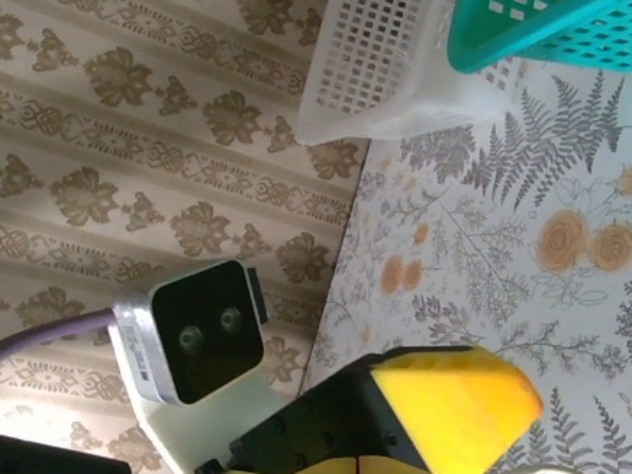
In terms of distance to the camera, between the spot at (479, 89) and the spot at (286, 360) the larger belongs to the spot at (286, 360).
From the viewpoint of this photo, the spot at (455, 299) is 43 cm away.
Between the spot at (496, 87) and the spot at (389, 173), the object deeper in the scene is the spot at (389, 173).
